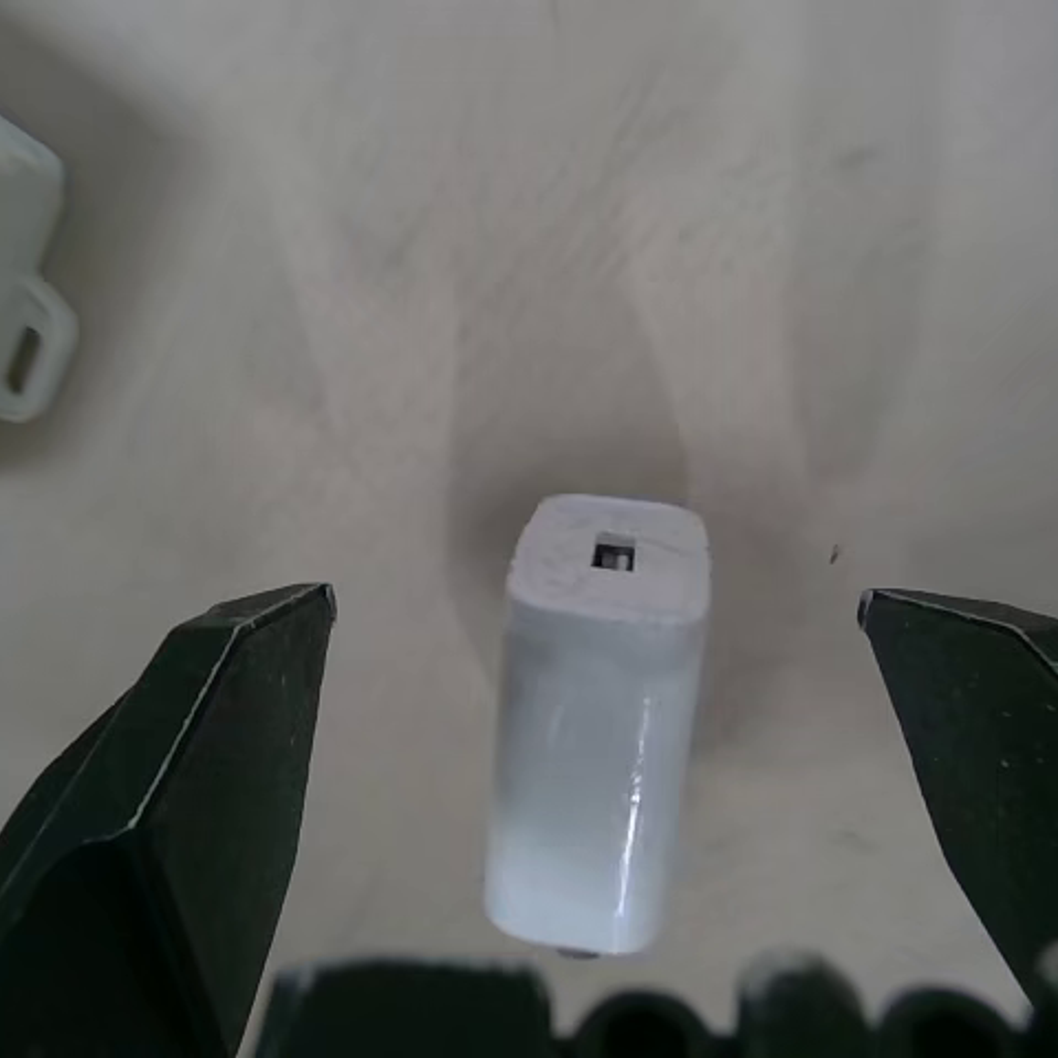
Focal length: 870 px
[request] Looking at the picture, what's the actual width of the white charger at 596,721?
Options: 2.0 centimetres | 7.6 centimetres | 3.9 centimetres
[reply] 2.0 centimetres
[request] How long is the white charger at 596,721 please?
Options: 32.2 centimetres | 5.2 centimetres | 9.6 centimetres | 17.5 centimetres
[reply] 5.2 centimetres
[request] How far does the camera sit from the white charger at 596,721?
Options: 9.0 centimetres | 6.4 centimetres
[reply] 9.0 centimetres
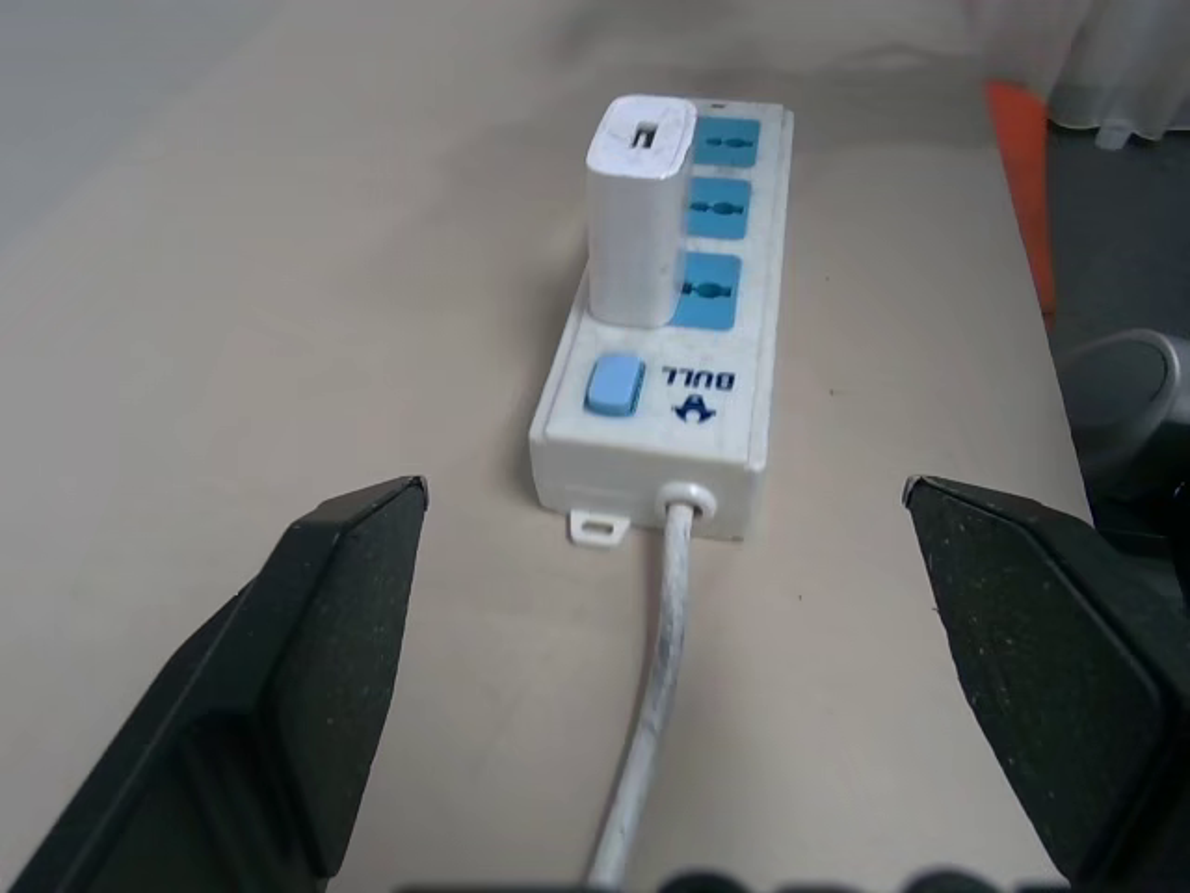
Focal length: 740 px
[request] Looking at the picture, what's the actual width of the switch at 614,384 in centimeters?
[reply] 1.3 centimetres
[request] How long is the charger at 642,216 please?
Options: 5.6 centimetres | 2.7 centimetres
[reply] 5.6 centimetres
[request] How far does the camera sit from the charger at 642,216?
Options: 34.2 centimetres | 70.8 centimetres | 16.5 centimetres | 8.0 centimetres
[reply] 16.5 centimetres
